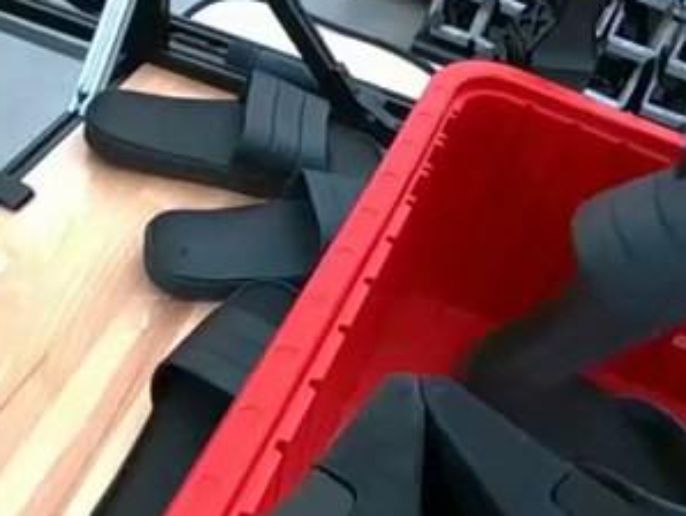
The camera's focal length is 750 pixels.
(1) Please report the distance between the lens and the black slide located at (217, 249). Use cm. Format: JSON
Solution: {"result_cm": 57.1}
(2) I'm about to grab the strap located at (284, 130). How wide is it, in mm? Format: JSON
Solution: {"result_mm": 72}
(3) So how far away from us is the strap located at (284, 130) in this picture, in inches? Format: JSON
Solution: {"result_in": 24.7}
